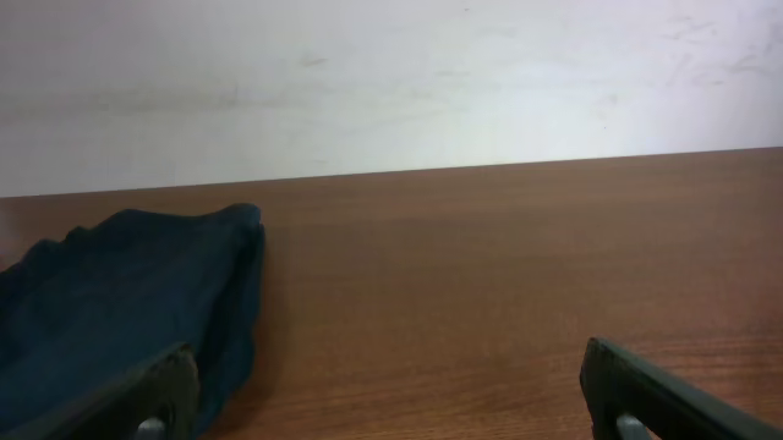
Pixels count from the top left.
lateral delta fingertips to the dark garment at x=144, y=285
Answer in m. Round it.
Left: 0.20 metres.
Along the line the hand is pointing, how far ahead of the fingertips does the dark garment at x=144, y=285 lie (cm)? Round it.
20 centimetres.
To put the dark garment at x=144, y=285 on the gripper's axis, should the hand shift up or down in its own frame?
Down.
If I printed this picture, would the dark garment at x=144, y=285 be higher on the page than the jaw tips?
Yes.
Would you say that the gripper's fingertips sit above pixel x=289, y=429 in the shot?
Yes.
